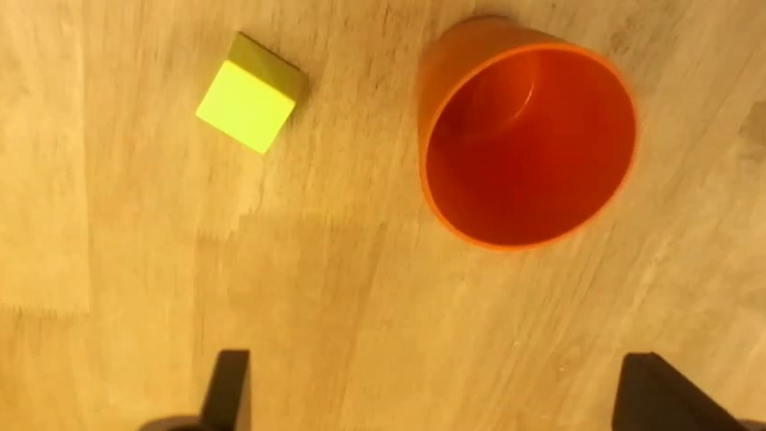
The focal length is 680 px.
- If a scanner moves across this frame left to right, which of the orange-red cup or the yellow cube near x=252, y=96 gets scanned earlier?
A: the yellow cube
B: the orange-red cup
- A
- Looking through the camera, which side of the yellow cube near x=252, y=96 does the orange-red cup sit on, right or left?
A: left
B: right
- B
